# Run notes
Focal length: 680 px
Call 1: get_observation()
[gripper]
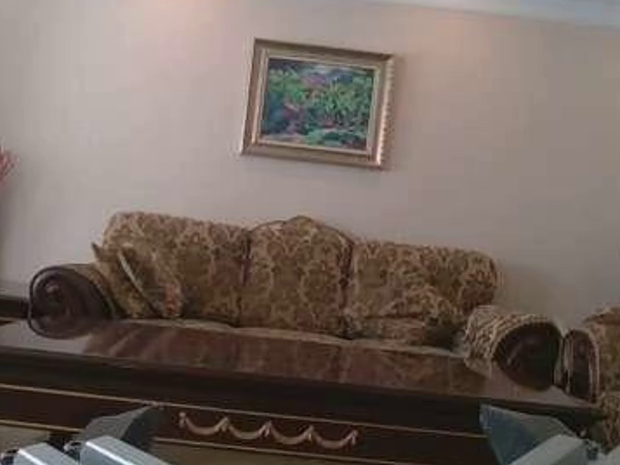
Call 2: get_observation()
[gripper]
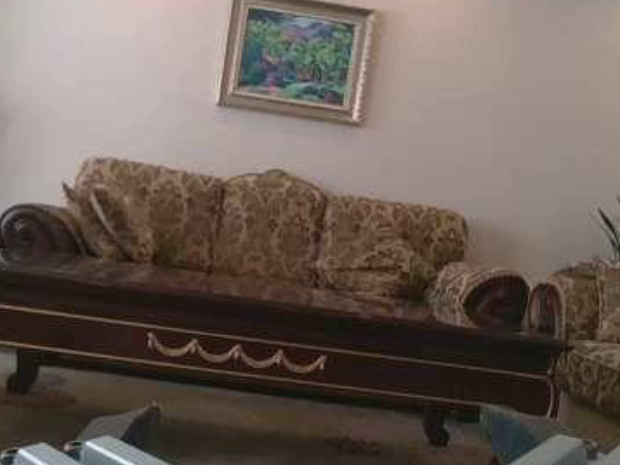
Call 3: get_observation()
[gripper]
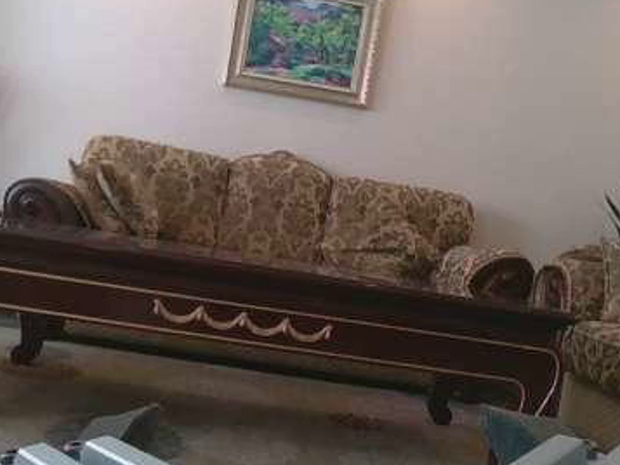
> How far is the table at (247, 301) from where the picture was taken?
1.70 m
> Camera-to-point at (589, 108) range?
3.91 m
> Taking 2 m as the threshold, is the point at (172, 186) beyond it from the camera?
yes
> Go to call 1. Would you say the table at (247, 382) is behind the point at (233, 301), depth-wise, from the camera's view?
no
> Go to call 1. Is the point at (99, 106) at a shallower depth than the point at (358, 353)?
no
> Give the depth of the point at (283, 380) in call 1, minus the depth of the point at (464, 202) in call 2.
-2.19 m
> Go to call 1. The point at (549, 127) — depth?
3.88 m
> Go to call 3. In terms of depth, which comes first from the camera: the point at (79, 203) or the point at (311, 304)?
the point at (311, 304)
